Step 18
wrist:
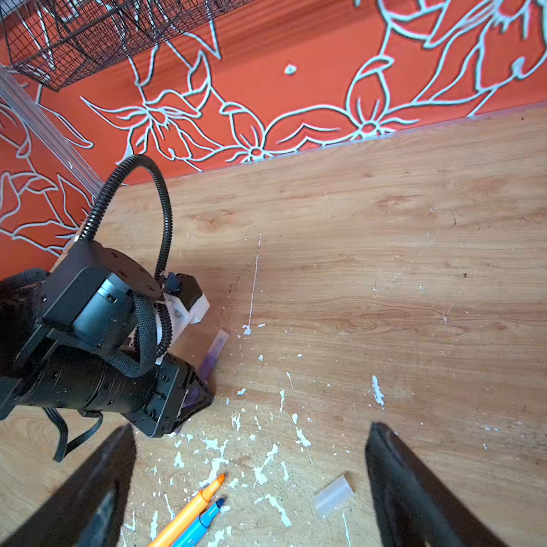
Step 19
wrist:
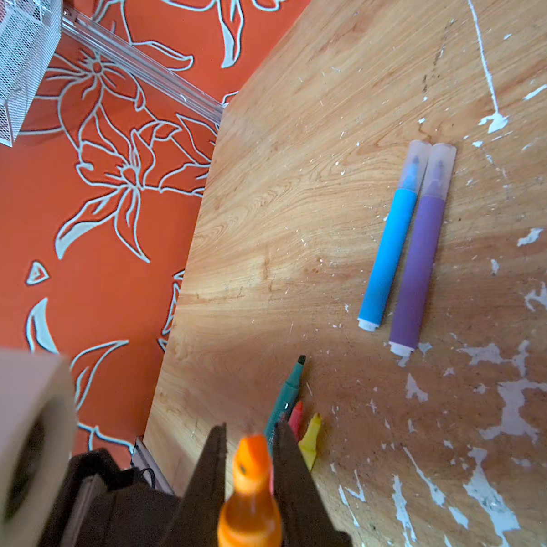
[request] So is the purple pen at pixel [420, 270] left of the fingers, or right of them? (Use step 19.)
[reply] Aligning the TCP with the purple pen at pixel [420, 270] requires a shift to the right.
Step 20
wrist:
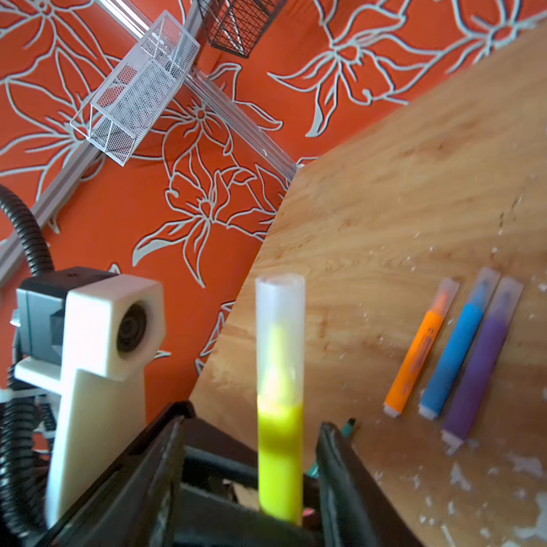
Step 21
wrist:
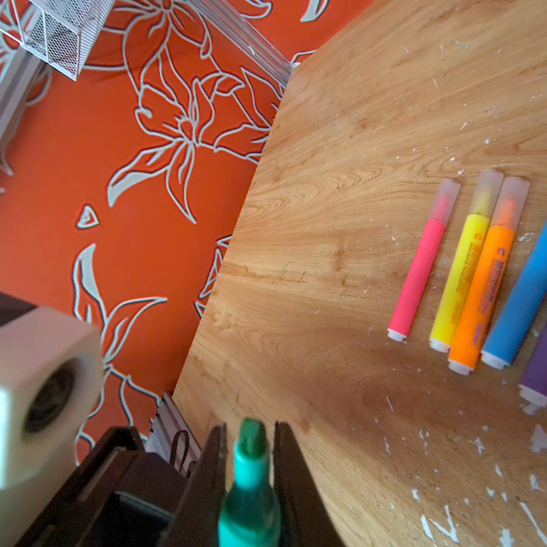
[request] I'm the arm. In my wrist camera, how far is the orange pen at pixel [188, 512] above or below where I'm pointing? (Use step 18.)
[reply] In the wrist camera image, the vertical offset of the orange pen at pixel [188, 512] from the gripper's pointing line is 0.259 m down.
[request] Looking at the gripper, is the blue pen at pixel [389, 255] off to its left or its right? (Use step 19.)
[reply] In the photo, the blue pen at pixel [389, 255] is found to the right of the gripper.
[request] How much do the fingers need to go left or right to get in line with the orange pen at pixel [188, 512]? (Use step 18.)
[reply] The side-to-side move that centers the gripper on the orange pen at pixel [188, 512] is 0.060 m to the left.
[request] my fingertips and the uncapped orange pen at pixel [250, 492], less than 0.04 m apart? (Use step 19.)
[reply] Yes.
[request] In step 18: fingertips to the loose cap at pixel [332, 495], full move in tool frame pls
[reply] Reaching the loose cap at pixel [332, 495] means the fingers travel 0.075 m to the right, 0.208 m down and 0.095 m forward.
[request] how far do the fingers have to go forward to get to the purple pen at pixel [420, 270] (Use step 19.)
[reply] The along-axis distance from the fingertips to the purple pen at pixel [420, 270] works out to 0.110 m.
